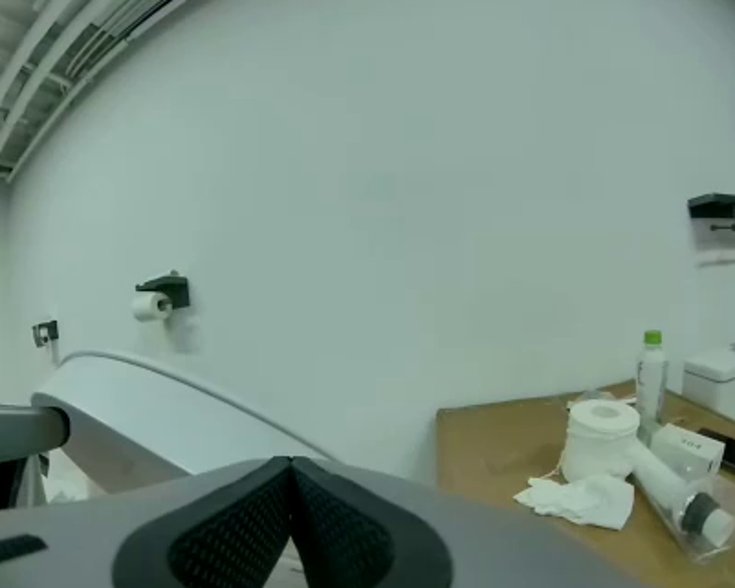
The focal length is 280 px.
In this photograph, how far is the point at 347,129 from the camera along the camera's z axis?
2.335 ft

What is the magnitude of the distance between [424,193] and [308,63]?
563 mm

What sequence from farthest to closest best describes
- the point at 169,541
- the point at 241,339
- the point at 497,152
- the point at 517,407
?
the point at 241,339 > the point at 497,152 > the point at 517,407 > the point at 169,541

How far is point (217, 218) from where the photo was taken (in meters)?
0.76

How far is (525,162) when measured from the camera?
25.64 inches

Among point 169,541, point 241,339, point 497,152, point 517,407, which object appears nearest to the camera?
point 169,541

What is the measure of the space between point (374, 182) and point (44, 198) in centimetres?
202.7

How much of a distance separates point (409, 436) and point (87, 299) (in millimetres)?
1444

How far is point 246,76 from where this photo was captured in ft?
2.49

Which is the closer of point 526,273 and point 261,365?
point 526,273

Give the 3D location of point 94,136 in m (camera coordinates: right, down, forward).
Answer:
(-1.314, -0.879, 0.880)

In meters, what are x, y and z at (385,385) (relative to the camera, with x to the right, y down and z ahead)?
(0.051, 0.227, 0.683)

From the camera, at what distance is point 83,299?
85.9 centimetres

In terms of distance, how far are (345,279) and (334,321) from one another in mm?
111

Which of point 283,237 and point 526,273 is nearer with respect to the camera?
point 526,273

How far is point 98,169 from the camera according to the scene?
0.86 metres

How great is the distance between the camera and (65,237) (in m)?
0.90

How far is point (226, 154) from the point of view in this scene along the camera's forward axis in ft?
2.49

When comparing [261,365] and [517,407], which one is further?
[261,365]

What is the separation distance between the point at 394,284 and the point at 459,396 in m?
0.31

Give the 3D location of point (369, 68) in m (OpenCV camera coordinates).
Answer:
(0.040, -0.651, 0.707)

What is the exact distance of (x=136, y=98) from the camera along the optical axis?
839 mm

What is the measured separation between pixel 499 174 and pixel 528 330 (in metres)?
0.37
